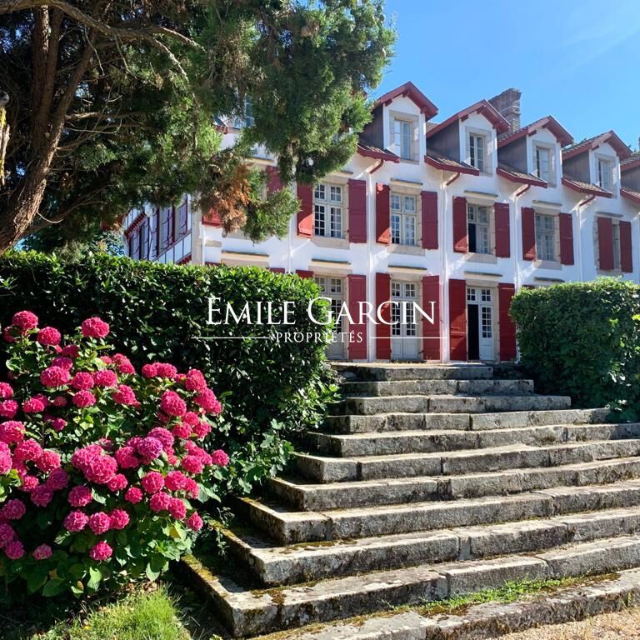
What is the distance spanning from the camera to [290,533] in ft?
13.3

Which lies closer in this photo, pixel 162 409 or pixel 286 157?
pixel 162 409

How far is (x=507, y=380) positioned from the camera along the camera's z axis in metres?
7.49

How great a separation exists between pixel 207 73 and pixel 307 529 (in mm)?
3584

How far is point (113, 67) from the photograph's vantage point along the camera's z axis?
5969 millimetres

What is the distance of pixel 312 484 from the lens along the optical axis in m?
4.77

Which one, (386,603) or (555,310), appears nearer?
(386,603)

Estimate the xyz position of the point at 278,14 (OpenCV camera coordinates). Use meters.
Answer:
(-0.32, -2.40, 4.74)

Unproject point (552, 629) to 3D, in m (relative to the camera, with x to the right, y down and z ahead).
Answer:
(1.39, 1.85, 3.60)

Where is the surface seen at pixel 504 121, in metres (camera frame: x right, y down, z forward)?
(5.38, -5.80, 17.58)

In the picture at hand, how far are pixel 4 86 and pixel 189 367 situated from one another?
3.27 meters

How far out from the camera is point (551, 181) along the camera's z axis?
18.6 metres

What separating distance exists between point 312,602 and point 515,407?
4.09 m

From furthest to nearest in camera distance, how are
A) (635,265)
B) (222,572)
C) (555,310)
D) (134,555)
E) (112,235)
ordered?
(635,265) → (112,235) → (555,310) → (222,572) → (134,555)

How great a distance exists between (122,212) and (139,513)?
4.67 metres

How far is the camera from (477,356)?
17031 millimetres

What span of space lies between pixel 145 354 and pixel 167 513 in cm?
187

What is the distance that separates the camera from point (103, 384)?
3766mm

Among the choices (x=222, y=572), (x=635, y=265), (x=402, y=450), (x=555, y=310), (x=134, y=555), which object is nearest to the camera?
(x=134, y=555)

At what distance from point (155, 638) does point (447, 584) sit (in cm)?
179

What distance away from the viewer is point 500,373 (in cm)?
800

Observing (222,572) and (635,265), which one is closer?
(222,572)

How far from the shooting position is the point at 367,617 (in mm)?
3525
